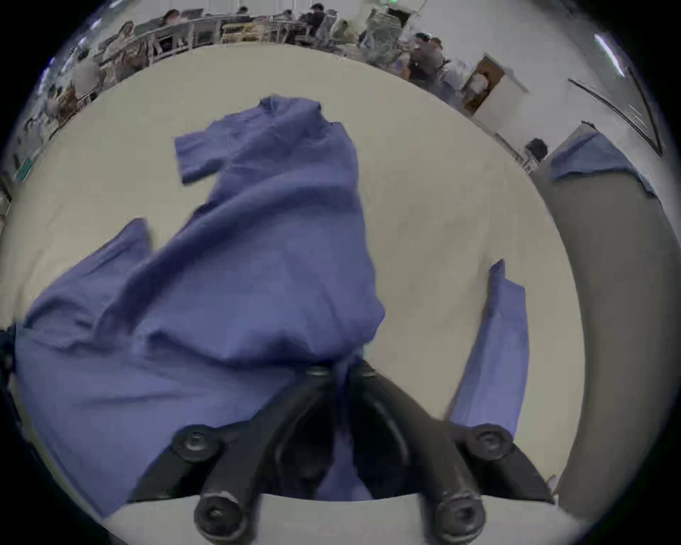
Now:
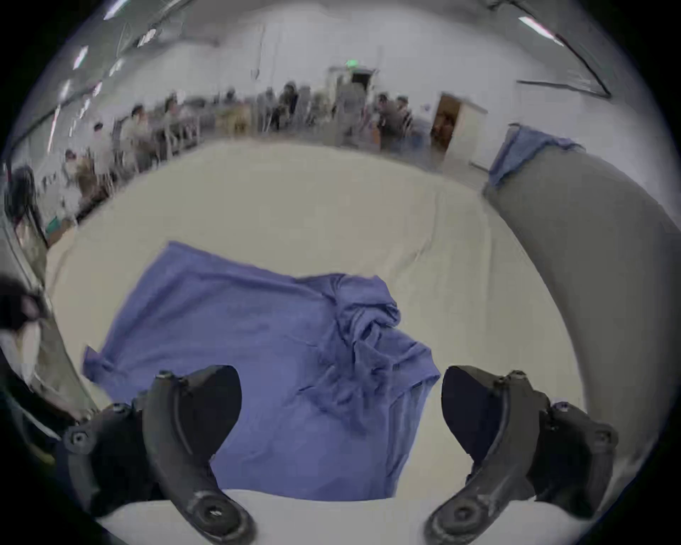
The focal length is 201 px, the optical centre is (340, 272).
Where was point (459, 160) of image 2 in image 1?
[484, 126]
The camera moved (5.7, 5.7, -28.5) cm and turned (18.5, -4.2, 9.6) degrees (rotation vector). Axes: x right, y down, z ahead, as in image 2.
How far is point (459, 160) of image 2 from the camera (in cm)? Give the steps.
In image 1: (484, 126)
Lens distortion: too large to triangulate
Depth: about 539.4 cm
